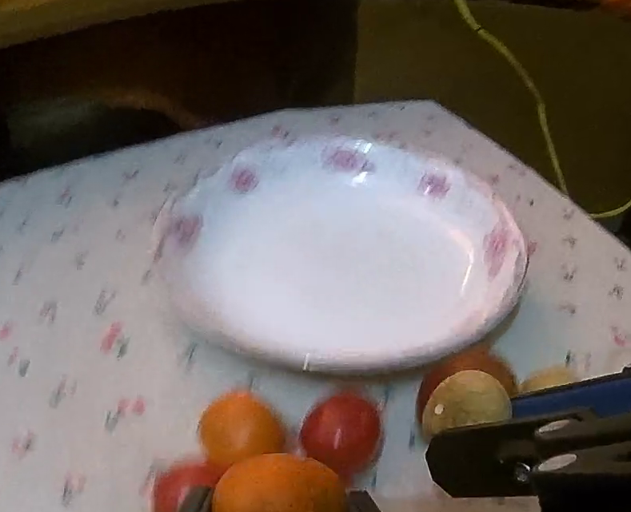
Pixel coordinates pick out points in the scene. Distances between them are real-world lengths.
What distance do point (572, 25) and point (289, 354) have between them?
0.468m

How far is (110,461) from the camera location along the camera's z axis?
8.44 inches

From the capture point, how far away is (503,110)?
52.8 centimetres

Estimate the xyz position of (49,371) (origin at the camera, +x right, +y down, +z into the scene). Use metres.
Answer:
(-0.122, 0.050, 0.251)

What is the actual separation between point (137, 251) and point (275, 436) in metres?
0.160

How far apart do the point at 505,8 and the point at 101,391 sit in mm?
448

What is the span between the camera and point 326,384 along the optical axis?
0.819 feet

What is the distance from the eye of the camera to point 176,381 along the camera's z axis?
0.249 metres

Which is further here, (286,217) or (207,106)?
(207,106)

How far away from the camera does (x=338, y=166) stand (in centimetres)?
35.5

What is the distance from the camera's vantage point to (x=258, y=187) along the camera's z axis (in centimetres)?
34.2

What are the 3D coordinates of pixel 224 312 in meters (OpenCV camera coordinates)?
(-0.041, 0.025, 0.267)

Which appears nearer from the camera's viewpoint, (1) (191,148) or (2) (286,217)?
(2) (286,217)

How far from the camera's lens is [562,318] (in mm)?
285

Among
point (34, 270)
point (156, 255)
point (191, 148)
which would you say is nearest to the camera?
point (156, 255)

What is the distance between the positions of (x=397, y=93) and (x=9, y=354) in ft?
1.208

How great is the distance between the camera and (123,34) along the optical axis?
18.89 inches

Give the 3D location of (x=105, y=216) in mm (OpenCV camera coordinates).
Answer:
(-128, -28, 352)

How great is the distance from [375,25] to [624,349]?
12.23 inches

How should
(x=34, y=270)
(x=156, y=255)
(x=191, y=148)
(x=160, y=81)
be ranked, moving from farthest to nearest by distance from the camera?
1. (x=160, y=81)
2. (x=191, y=148)
3. (x=34, y=270)
4. (x=156, y=255)

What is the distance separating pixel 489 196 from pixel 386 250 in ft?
0.208

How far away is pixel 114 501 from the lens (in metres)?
0.201

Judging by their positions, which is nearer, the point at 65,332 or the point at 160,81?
the point at 65,332
